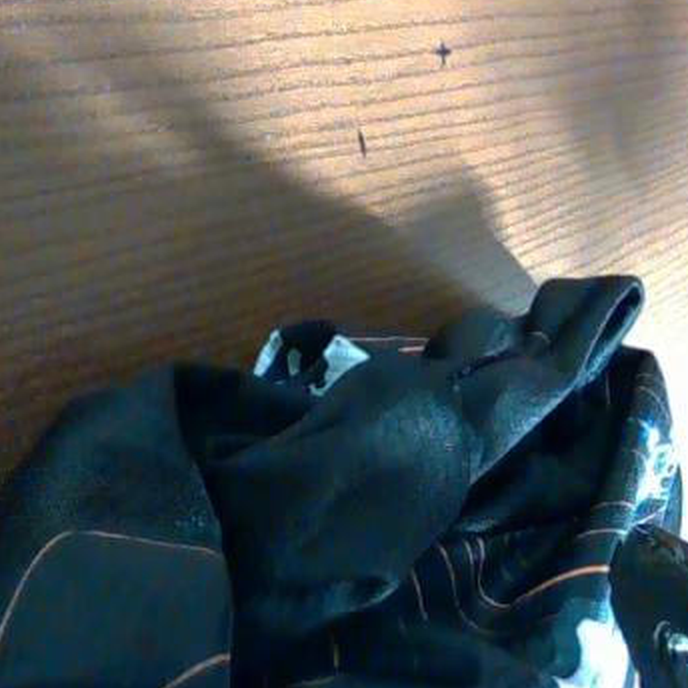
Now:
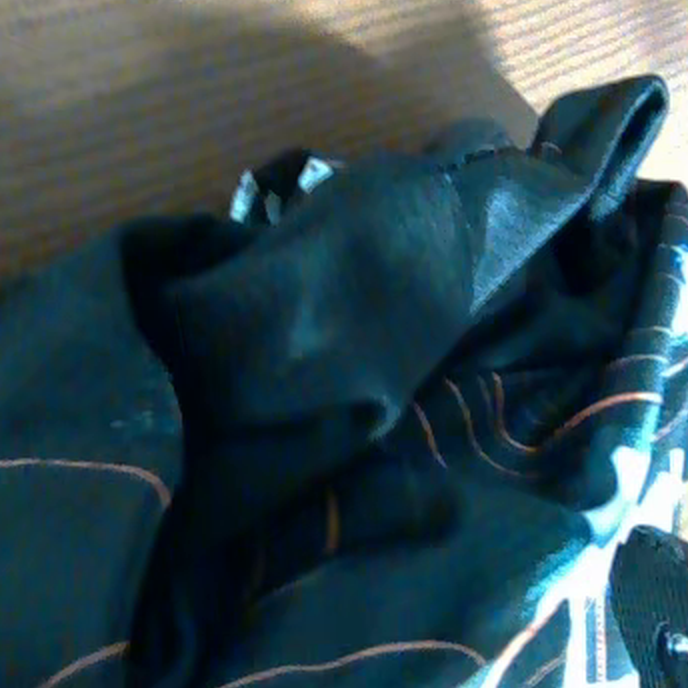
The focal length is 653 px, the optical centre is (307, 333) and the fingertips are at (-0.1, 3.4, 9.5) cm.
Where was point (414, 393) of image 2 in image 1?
[412, 564]
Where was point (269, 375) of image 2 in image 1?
[293, 546]
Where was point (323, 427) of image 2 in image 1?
[336, 589]
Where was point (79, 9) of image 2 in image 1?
[149, 184]
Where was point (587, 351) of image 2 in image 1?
[558, 509]
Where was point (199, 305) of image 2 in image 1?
[237, 476]
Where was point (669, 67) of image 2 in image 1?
[646, 235]
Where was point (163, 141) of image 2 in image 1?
[204, 296]
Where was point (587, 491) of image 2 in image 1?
[555, 658]
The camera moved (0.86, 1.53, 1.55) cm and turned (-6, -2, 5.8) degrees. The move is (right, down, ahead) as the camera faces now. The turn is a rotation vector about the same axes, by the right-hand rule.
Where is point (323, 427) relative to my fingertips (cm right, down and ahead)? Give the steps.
In image 1: (336, 589)
Lens distortion: small
With the camera's turn undone = (336, 589) rotated by (6, 2, -5.8) degrees = (379, 508)
Parallax in y = 508 − 427 = 81 px
Pixels from centre = 508 − 333 = 175 px
Depth = (focal length × move down − pixels from centre × move ahead) ÷ parallax = (653 × 1.53 − 175 × 1.55) ÷ 81 = (999.09 − 271.25) ÷ 81 = 727.84 ÷ 81 = 9.0 cm
Right of the camera = (x − centre x) × depth ÷ focal length = (323 − 307) × 9.0 ÷ 653 = 0.2 cm
Down from the camera = (y − centre y) × depth ÷ focal length = (427 − 333) × 9.0 ÷ 653 = 1.3 cm
From the fingertips = (right, down, depth) − fingertips = (0.2, 1.3, 9.0) − (-0.1, 3.4, 9.5) = (0.3, -2.1, -0.5) cm
Would the fingertips close on that exact spot? no
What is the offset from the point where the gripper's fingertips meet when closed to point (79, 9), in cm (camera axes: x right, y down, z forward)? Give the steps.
In image 1: (149, 184)
Lens distortion: small
With the camera's turn undone = (149, 184) rotated by (6, 2, -5.8) degrees = (151, 128)
Parallax in y = 128 − 9 = 119 px
Pixels from centre = 128 − 333 = -205 px
Depth = (focal length × move down − pixels from centre × move ahead) ÷ parallax = (653 × 1.53 − (-205) × 1.55) ÷ 119 = (999.09 − (-317.75)) ÷ 119 = 1316.84 ÷ 119 = 11.1 cm
Right of the camera = (x − centre x) × depth ÷ focal length = (79 − 307) × 11.1 ÷ 653 = -3.9 cm
Down from the camera = (y − centre y) × depth ÷ focal length = (9 − 333) × 11.1 ÷ 653 = -5.5 cm
From the fingertips = (right, down, depth) − fingertips = (-3.9, -5.5, 11.1) − (-0.1, 3.4, 9.5) = (-3.8, -8.9, 1.6) cm
Would the fingertips close on that exact spot? no
